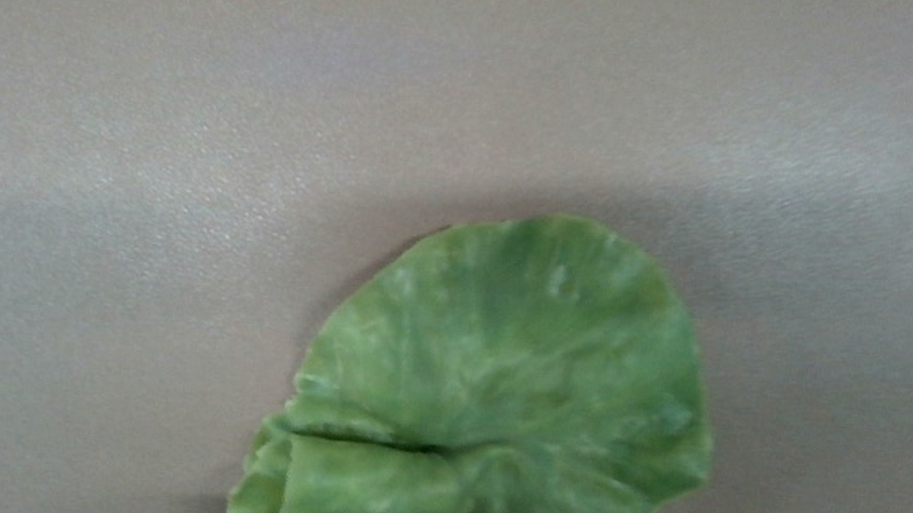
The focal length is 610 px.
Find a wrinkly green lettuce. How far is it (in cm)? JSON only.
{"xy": [495, 413], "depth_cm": 15.7}
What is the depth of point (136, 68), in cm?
14.6
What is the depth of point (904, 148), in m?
0.151
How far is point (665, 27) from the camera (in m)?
0.145
